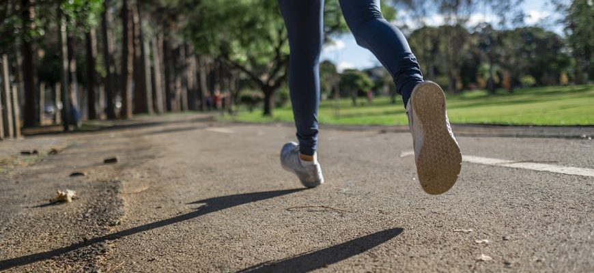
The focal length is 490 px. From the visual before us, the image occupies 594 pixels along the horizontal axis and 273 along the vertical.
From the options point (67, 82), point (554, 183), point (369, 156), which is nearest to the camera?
point (554, 183)

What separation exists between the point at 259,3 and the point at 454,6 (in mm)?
29869

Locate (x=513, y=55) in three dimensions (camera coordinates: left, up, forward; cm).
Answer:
(-2294, 859, 5181)

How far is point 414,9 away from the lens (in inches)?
2062

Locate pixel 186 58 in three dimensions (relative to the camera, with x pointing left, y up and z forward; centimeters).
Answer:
(1041, 733, 4578)

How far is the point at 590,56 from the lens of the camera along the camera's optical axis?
19.0 ft

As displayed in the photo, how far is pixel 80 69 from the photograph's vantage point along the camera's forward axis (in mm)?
48844

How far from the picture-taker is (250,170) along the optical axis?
3.92m

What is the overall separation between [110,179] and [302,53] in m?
2.18

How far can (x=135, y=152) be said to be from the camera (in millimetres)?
6973

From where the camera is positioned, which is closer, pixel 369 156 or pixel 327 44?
pixel 369 156

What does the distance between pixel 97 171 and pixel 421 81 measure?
3.77m

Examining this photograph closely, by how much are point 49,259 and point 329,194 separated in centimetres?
136

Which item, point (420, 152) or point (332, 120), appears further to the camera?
point (332, 120)

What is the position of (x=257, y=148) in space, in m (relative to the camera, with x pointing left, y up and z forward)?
(0.50, -0.15, 6.06)

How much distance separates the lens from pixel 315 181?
9.30 ft

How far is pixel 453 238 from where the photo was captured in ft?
5.48

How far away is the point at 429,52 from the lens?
65.4m

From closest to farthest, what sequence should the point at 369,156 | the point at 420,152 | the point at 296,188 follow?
1. the point at 420,152
2. the point at 296,188
3. the point at 369,156

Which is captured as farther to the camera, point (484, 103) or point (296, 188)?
point (484, 103)

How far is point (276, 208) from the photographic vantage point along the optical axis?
2.38 m

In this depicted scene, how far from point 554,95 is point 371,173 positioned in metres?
9.18

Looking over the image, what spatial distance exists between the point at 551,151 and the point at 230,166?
2550mm
